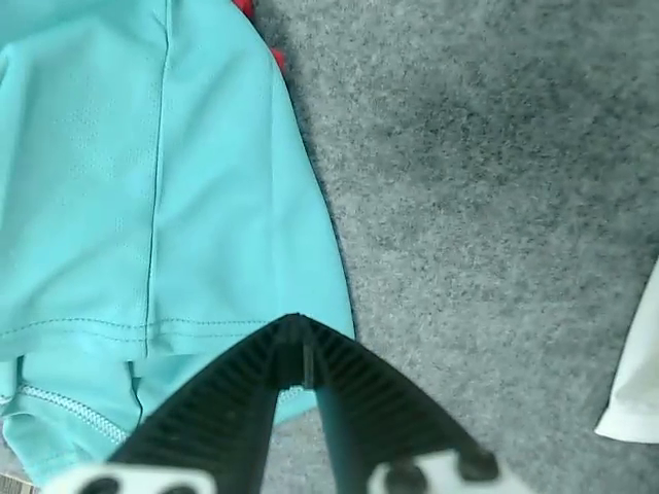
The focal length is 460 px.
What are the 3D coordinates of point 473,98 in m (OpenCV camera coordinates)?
(0.058, -0.060, 0.186)

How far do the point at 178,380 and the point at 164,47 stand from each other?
150 millimetres

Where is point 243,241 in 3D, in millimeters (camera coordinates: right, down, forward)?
(-35, -3, 196)

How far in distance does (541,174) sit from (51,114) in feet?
0.599

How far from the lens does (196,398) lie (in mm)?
96

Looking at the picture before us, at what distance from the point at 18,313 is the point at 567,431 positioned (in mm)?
247

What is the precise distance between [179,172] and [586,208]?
0.544ft

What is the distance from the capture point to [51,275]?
172mm

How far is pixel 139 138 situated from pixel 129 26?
0.118 feet

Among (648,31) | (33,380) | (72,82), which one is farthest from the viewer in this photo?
(33,380)

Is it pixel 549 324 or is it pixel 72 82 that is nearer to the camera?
pixel 72 82

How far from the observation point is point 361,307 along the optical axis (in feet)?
0.703

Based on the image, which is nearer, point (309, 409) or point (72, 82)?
point (72, 82)

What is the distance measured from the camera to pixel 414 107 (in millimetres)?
188

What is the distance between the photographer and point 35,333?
185 mm

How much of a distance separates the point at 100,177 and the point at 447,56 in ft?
0.450

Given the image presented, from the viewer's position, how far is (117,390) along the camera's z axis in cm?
21.6

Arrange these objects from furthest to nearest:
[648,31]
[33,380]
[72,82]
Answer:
1. [33,380]
2. [648,31]
3. [72,82]

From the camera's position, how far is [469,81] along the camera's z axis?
18.4 centimetres

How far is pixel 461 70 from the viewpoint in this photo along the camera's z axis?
7.19 inches

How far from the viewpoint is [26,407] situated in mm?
223

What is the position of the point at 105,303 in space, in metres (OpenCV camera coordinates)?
(-0.088, 0.022, 0.185)

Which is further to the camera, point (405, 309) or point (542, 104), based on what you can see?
point (405, 309)
